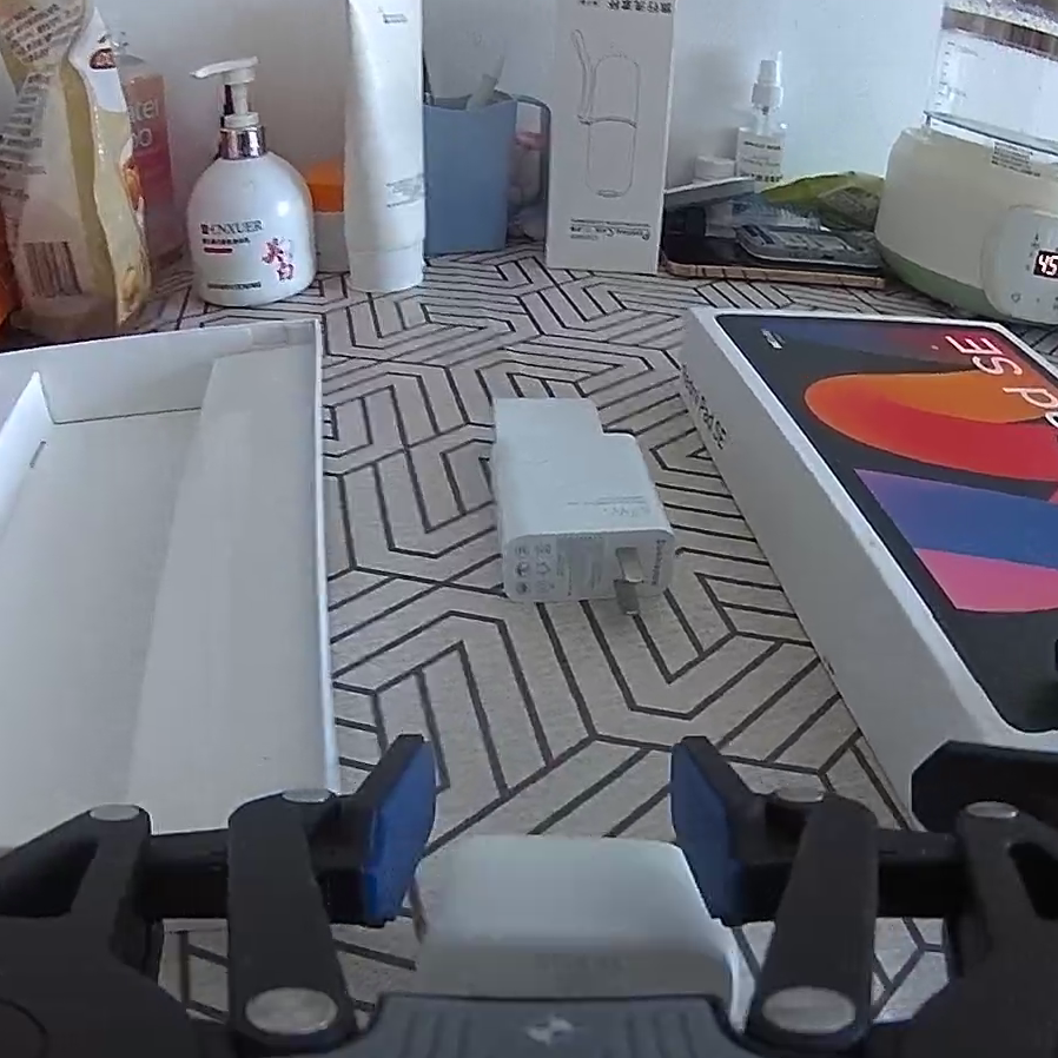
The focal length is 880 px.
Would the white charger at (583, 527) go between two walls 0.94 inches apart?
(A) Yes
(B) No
B
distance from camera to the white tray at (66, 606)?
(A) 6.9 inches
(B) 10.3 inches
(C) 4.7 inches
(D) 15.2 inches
B
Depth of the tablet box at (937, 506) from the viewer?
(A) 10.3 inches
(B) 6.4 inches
A
